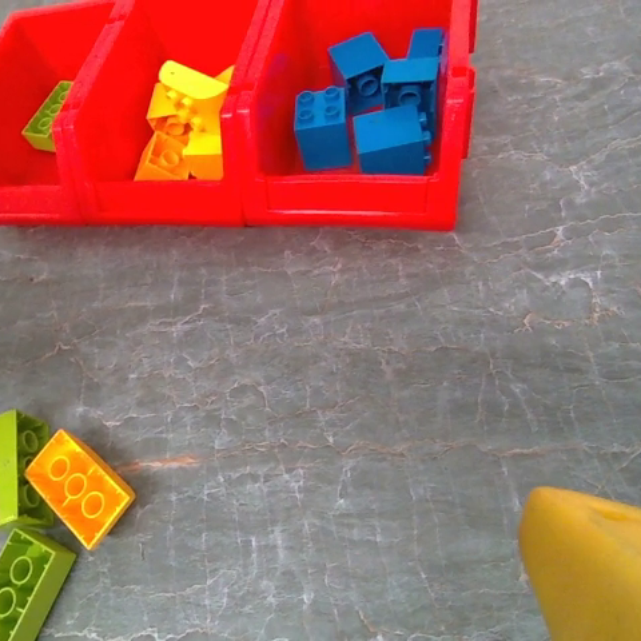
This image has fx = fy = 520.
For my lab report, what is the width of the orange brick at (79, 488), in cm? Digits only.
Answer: 3.5
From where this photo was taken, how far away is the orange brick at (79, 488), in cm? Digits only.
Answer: 27.8
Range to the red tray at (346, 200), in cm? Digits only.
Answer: 28.9
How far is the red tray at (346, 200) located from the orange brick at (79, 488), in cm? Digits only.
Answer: 21.3
